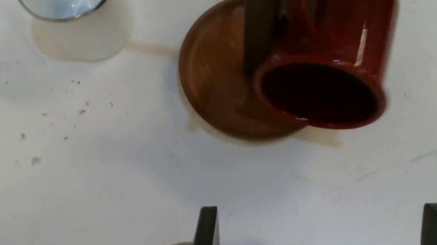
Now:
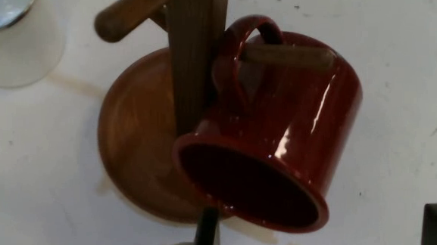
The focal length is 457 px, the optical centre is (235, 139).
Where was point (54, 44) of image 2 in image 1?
[128, 18]
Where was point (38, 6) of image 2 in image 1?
out of view
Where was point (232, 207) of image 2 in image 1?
[303, 118]
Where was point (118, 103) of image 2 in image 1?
[191, 56]
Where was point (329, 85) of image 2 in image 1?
out of view
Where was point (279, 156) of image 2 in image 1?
[345, 60]
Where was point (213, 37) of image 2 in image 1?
out of view
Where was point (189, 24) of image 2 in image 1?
out of view
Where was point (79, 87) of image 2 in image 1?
[154, 50]
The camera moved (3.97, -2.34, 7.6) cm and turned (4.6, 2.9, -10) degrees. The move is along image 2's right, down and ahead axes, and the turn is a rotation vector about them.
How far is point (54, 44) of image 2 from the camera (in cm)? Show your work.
Match in image 1: (128, 18)
Lens distortion: small
Corrected for the turn = (128, 18) rotated by (-4.6, -2.9, 10) degrees = (125, 37)
Disparity in x = 125 - 54 = 71 px
Pixels from centre = 125 - 235 = -110 px
Depth = (focal length × move right - pixels from centre × move ahead) / disparity = (457 × 3.97 - (-110) × 7.6) / 71 = (1814.29 - (-836)) / 71 = 2650.29 / 71 = 37.3 cm
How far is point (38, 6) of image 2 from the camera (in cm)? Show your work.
Match in image 1: out of view, so can't triangulate
Depth by eye ≈ 33.2 cm
